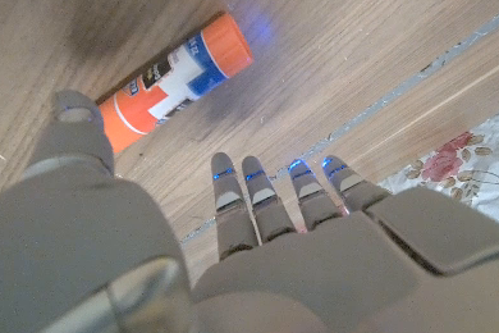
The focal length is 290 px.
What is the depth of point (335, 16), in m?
0.19
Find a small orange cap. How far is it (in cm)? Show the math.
Pixel: (224, 40)
Endpoints: (211, 54), (243, 35)
Span in pixels = sqrt((243 - 211)**2 + (54 - 35)**2) = 37 px
True span ~ 2.0 cm
Distance from the camera = focal length * true span / span in pixels = 290 * 2.0 / 37 = 15.7 cm
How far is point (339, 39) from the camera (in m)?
0.21
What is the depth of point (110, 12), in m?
0.14
